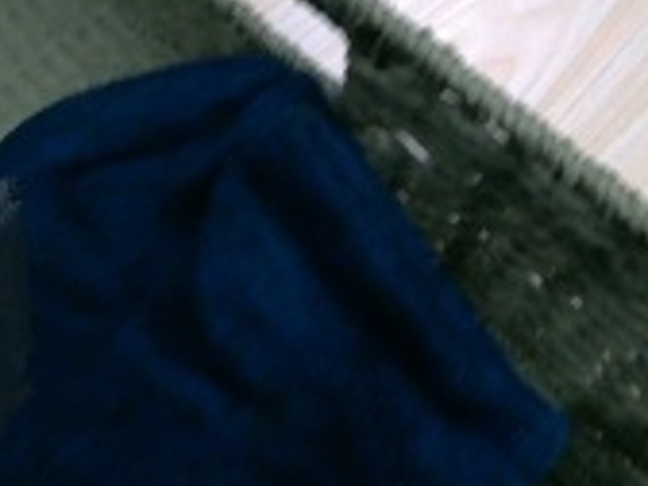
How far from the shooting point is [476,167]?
19.7 centimetres

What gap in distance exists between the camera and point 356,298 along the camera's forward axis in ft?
0.60

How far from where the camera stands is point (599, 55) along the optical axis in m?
0.33

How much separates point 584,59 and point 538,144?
17.0 centimetres

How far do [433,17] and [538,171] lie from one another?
166 millimetres

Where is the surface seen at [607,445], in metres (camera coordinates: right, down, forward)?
(0.084, 0.060, 0.260)

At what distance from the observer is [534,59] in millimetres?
323

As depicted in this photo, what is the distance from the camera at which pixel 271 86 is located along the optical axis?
198mm

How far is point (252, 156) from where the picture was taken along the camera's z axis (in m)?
0.19

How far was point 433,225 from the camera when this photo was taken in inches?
9.33

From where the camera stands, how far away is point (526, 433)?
176 mm

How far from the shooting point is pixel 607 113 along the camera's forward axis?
1.039ft

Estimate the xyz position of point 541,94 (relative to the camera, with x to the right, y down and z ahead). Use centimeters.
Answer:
(8.2, -5.6, 31.8)

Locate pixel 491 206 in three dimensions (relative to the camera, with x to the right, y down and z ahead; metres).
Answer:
(0.040, -0.009, 0.204)

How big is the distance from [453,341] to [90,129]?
0.320 feet
